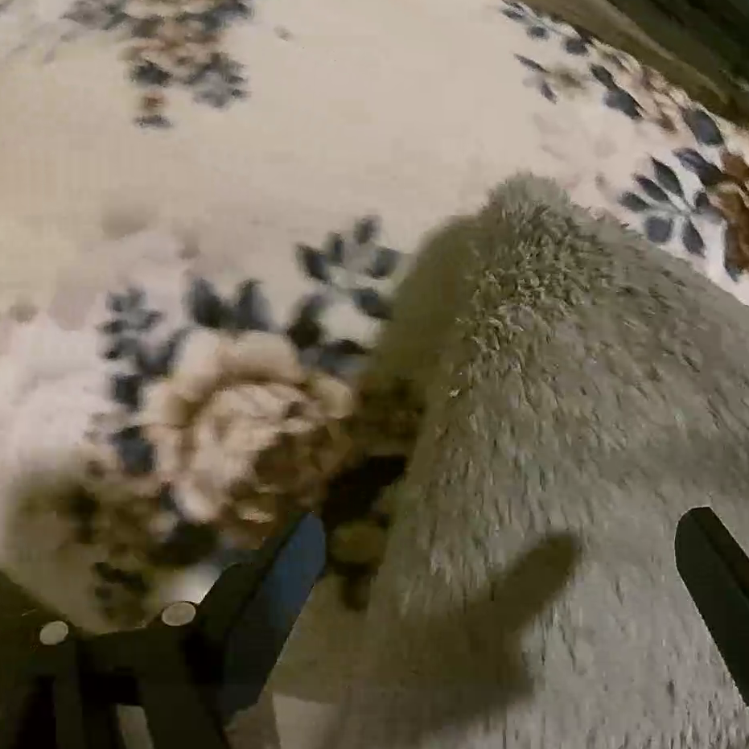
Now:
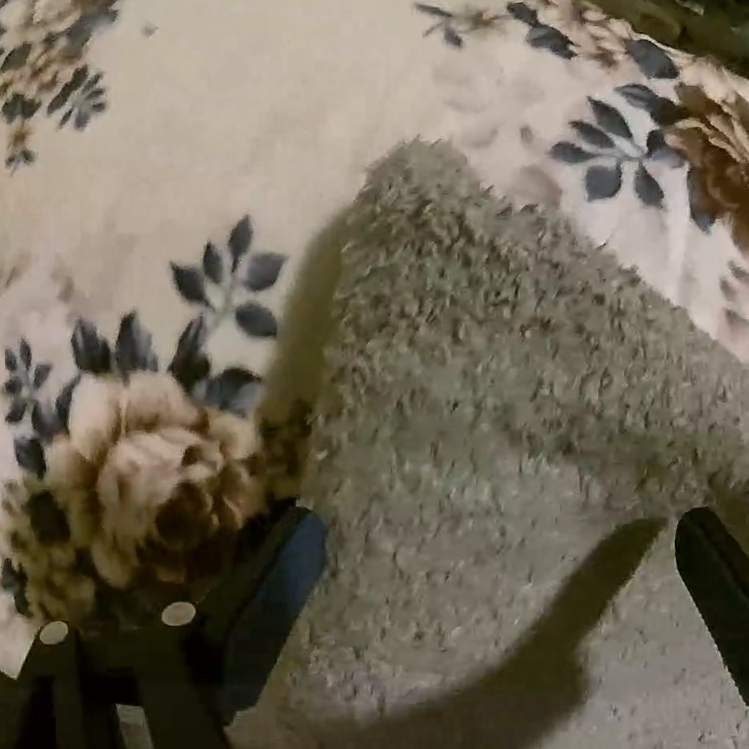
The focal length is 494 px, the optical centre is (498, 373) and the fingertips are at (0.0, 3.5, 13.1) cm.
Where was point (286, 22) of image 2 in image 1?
[407, 52]
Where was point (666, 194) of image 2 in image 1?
[706, 245]
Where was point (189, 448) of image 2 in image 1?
[292, 403]
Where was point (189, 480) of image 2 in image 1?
[288, 432]
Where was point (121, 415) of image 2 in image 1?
[229, 367]
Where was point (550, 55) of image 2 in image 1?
[622, 116]
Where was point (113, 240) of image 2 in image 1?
[242, 213]
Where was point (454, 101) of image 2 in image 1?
[546, 147]
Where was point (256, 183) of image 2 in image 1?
[380, 188]
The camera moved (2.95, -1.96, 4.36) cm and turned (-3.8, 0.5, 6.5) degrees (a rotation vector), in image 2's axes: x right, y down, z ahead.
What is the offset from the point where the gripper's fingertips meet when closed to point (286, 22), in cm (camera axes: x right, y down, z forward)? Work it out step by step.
In image 1: (407, 52)
Lens distortion: too large to triangulate
Depth by eye ≈ 18.6 cm
Right of the camera ≈ -10.8 cm
Down from the camera ≈ -17.9 cm
Offset = (right, down, depth) - fingertips = (-10.8, -17.9, 18.6) - (0.0, 3.5, 13.1) = (-10.8, -21.4, 5.5) cm
Between the fingers? no
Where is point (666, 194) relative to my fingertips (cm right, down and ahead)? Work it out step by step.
In image 1: (706, 245)
Lens distortion: too large to triangulate
Depth by eye ≈ 24.3 cm
Right of the camera ≈ 9.1 cm
Down from the camera ≈ -9.7 cm
Offset = (right, down, depth) - fingertips = (9.1, -9.7, 24.3) - (0.0, 3.5, 13.1) = (9.1, -13.2, 11.2) cm
Between the fingers? no
